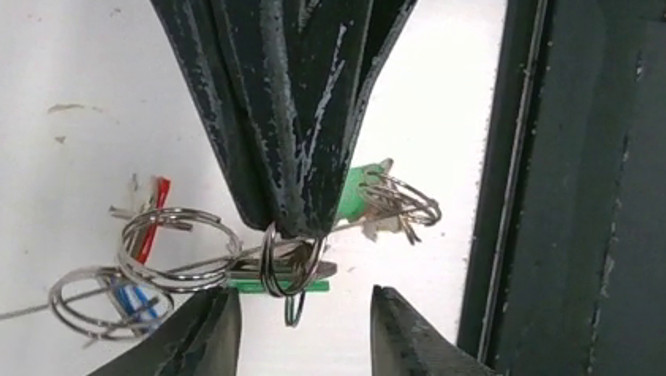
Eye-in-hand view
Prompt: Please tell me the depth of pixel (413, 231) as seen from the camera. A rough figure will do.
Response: The depth is 0.39 m.

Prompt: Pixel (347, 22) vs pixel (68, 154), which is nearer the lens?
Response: Looks like pixel (347, 22).

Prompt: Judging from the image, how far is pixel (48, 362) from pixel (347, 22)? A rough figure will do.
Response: I get 0.30 m.

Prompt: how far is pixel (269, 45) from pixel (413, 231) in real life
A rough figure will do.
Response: Close to 0.30 m.

